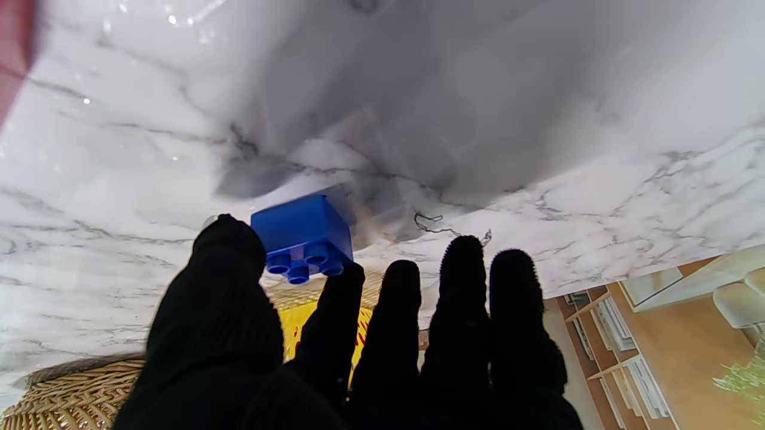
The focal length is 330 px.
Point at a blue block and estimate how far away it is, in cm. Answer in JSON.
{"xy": [302, 235], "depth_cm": 12.1}
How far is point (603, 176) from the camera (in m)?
0.150
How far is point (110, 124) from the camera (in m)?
0.085
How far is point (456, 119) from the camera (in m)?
0.103
